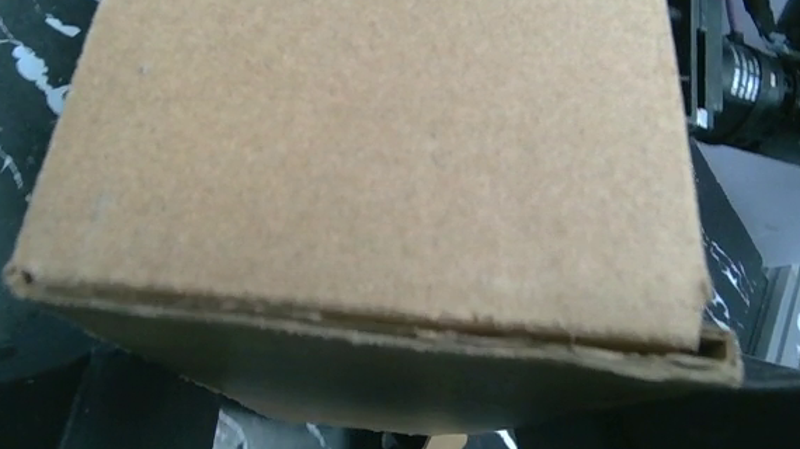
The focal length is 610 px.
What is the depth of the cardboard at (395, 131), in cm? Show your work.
Actual size ≈ 6.8 cm
Edges: (56, 131), (684, 131)
Size in the image = 684 - 56 = 628 px
Depth = focal length × actual size / size in the image = 610 × 6.8 / 628 = 6.6 cm
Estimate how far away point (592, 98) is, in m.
0.067
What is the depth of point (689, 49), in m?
0.295
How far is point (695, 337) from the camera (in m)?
0.056
